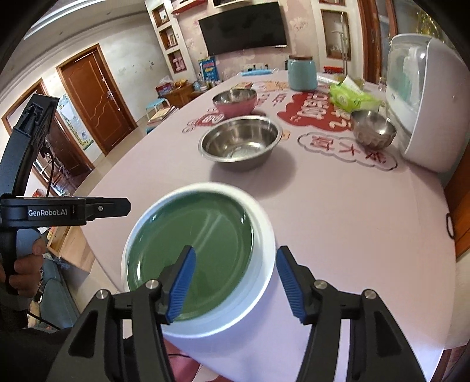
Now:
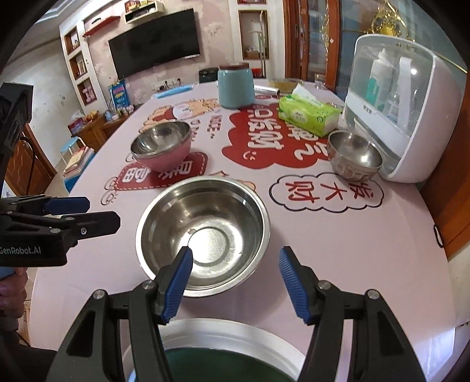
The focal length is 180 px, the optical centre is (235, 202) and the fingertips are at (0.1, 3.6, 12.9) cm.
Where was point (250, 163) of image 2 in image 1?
[293, 122]
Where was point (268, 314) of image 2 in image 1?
[273, 194]
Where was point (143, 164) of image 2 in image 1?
[219, 112]
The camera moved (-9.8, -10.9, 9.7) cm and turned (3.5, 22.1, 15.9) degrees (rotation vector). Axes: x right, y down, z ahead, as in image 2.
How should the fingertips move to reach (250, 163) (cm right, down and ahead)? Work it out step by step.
Match in image 1: (293, 122)
Lens distortion: too large to triangulate
Depth: about 32.1 cm
Right of the camera: about 2.6 cm
Down from the camera: about -7.1 cm
Offset = (right, down, depth) - fingertips = (2.6, -7.1, 32.1) - (0.1, 3.6, 12.9) = (2.5, -10.7, 19.2) cm
Between the fingers? no
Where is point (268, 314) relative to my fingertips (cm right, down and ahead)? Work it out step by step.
Match in image 1: (273, 194)
Lens distortion: too large to triangulate
Depth: about 16.7 cm
Right of the camera: about 3.5 cm
Down from the camera: about 12.3 cm
Offset = (right, down, depth) - fingertips = (3.5, 12.3, 16.7) - (0.1, 3.6, 12.9) = (3.4, 8.7, 3.8) cm
Between the fingers? no
